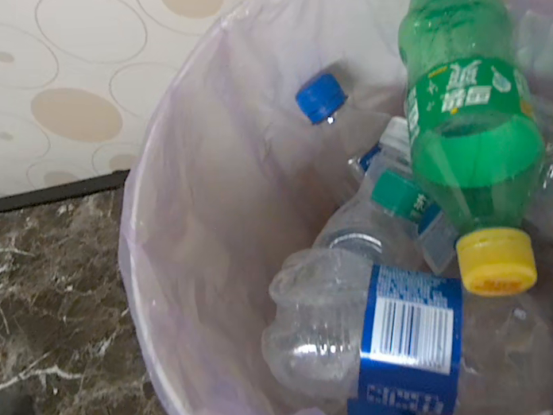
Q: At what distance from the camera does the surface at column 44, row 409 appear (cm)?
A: 62.6 centimeters.
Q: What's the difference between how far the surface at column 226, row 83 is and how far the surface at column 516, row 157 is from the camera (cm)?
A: 8.8 centimeters more distance.
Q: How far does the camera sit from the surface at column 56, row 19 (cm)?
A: Close to 49.9 centimeters.
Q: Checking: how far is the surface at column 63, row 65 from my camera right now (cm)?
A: 56.1 centimeters.
